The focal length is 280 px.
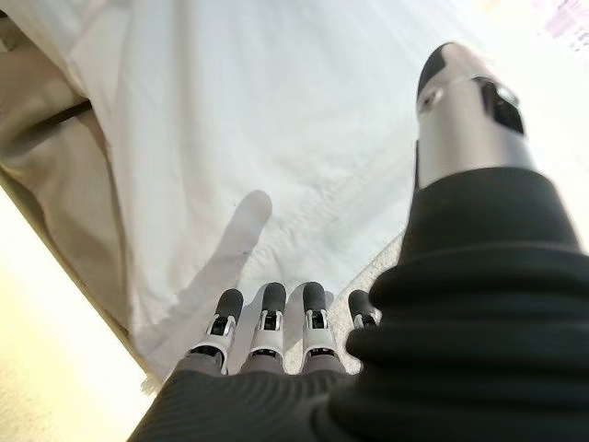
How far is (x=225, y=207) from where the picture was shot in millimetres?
221

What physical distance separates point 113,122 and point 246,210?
4.66 inches

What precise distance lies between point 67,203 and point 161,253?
0.153m

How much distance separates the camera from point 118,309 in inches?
11.91

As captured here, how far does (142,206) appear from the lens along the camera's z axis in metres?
0.218

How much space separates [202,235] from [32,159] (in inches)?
8.19

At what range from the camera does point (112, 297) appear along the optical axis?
30.3 centimetres

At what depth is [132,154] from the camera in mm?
213

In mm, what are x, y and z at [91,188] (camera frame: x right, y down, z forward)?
(-210, -40, 291)

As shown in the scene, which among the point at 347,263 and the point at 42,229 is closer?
the point at 347,263

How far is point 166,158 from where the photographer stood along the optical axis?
21.8 cm

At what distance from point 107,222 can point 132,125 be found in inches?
5.23

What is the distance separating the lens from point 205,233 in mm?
219

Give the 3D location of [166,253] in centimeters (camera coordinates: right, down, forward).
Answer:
(-10.1, 2.1, 22.1)

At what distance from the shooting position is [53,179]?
285mm

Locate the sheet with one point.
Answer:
(277, 139)
